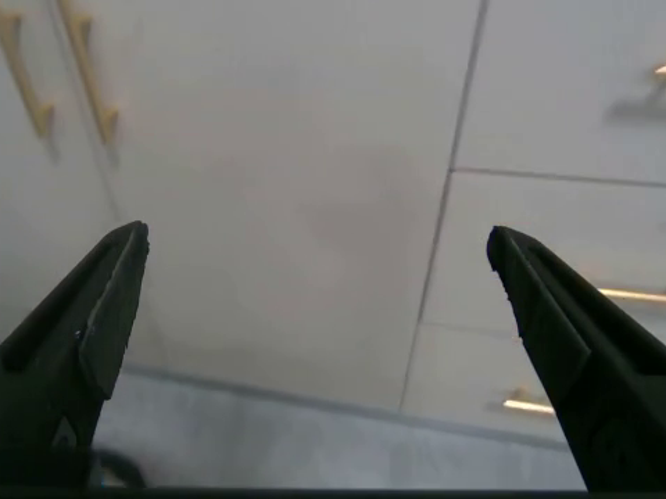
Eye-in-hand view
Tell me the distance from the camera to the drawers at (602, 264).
50.1 cm
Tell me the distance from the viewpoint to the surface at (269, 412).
82.5 cm
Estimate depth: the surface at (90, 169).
52.4 cm
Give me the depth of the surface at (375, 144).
44.5 cm
